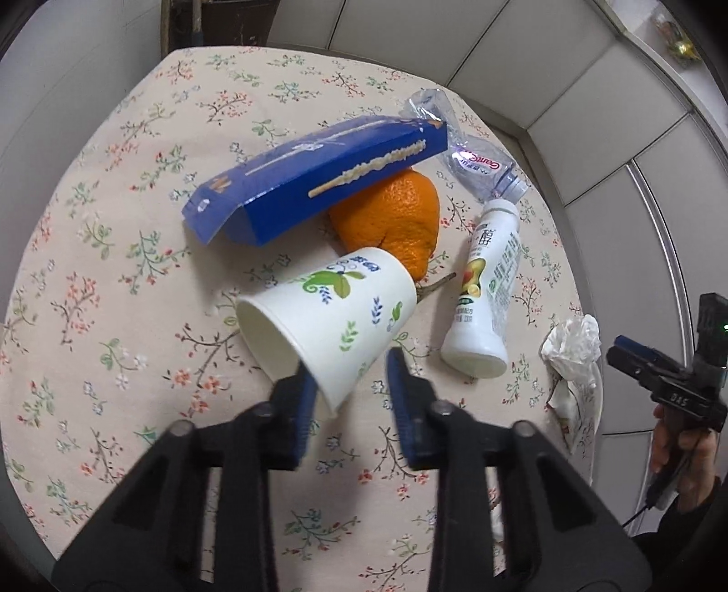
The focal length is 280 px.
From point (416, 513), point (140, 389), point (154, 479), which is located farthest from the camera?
point (416, 513)

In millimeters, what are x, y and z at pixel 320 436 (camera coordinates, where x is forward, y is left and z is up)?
(151, 19, -90)

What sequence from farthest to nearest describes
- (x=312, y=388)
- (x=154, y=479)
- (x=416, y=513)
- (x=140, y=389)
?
(x=416, y=513)
(x=140, y=389)
(x=312, y=388)
(x=154, y=479)

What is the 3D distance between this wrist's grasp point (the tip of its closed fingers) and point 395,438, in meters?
0.078

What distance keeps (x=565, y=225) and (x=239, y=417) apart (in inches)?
39.20

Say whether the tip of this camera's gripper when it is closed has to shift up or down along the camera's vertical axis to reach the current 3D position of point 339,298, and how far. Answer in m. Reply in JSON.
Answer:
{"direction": "up", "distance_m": 0.030}

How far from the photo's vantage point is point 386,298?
12.9 cm

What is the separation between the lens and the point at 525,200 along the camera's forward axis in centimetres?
30.4

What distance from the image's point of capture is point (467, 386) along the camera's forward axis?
191mm

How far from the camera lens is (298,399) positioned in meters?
0.083

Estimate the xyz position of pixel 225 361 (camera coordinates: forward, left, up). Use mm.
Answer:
(149, 74, -44)

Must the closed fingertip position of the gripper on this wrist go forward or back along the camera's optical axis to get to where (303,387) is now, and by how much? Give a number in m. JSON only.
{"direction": "back", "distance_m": 0.041}

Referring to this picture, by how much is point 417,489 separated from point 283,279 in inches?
6.81

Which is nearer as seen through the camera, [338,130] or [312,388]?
[312,388]

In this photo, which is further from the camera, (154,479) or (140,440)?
(140,440)

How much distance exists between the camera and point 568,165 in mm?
654

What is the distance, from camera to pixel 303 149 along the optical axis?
146 mm

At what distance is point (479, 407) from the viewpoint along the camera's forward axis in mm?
188

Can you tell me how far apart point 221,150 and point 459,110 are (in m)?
0.338

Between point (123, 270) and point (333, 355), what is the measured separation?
0.511 ft

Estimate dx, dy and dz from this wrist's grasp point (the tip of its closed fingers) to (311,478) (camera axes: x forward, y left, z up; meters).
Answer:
(0.010, 0.024, -0.082)

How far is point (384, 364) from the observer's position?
0.177m

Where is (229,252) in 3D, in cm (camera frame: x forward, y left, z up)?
(17.0, 8.0, 2.3)

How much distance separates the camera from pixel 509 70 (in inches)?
22.91

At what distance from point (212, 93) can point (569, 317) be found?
460 millimetres

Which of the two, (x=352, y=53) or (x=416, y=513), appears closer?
(x=416, y=513)

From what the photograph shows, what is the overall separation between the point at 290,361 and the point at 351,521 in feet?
0.388
